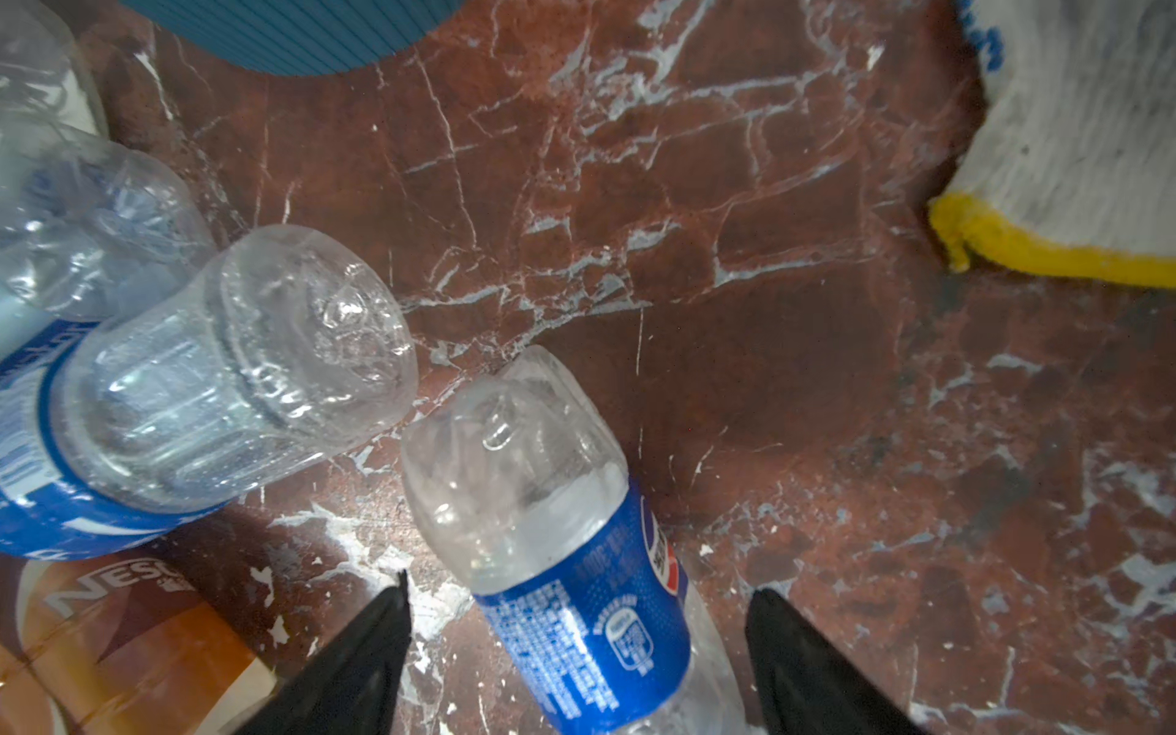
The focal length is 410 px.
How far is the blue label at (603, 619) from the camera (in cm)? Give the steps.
Actual size ≈ 5.1 cm
Endpoints: (520, 671), (683, 570)
Size in the image = √((683 - 520)² + (671 - 570)²) = 192 px
Distance from the camera = focal length × actual size / size in the image = 410 × 5.1 / 192 = 10.9 cm
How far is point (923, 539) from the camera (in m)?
0.137
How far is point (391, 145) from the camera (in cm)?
15.1
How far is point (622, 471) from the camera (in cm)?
11.4
